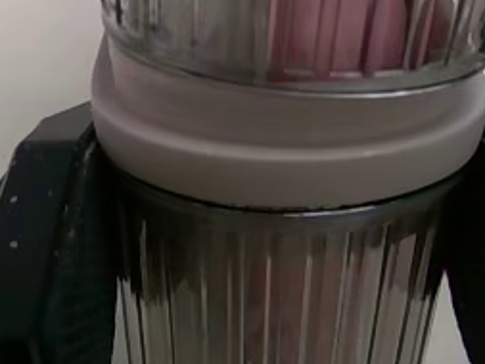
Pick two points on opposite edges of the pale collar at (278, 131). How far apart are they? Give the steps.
True span: about 3.7 cm
Endpoints: (92, 112), (471, 151)
Span in the image = sqrt((471 - 92)^2 + (151 - 112)^2) = 381 px
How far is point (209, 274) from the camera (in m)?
0.075
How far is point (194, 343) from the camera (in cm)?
8.1
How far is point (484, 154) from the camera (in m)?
0.075
